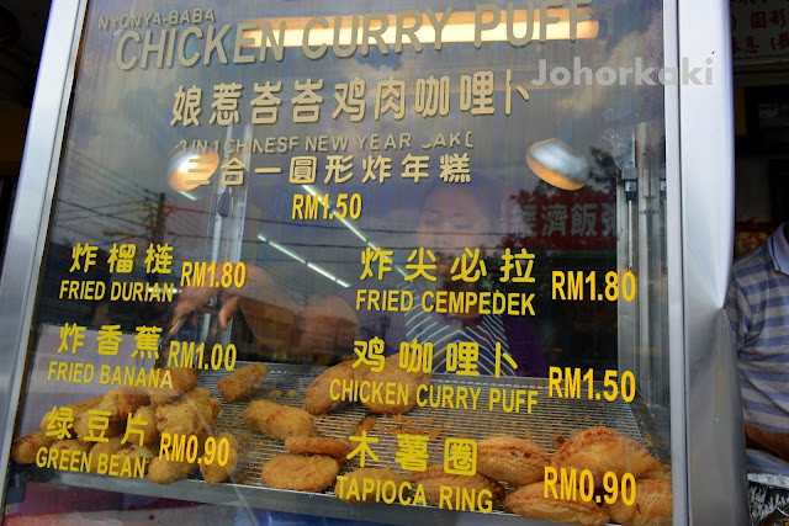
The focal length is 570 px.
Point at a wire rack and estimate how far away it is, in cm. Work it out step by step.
Position in the image: (416, 421)
Edges: (216, 421), (634, 418)
Size in the image = sqrt((634 - 216)^2 + (421 - 418)^2) = 418 px
True size: about 50.0 cm
Depth = focal length * true size / size in the image = 570 * 50.0 / 418 = 68.2 cm
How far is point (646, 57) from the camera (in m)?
0.63
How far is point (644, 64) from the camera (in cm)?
63.3
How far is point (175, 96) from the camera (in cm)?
76.6
